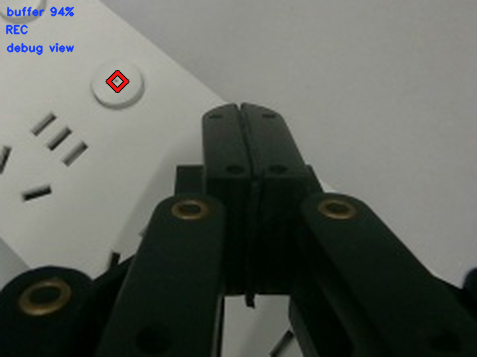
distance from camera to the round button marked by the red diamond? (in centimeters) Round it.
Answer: 12 centimetres
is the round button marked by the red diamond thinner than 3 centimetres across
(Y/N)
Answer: Y
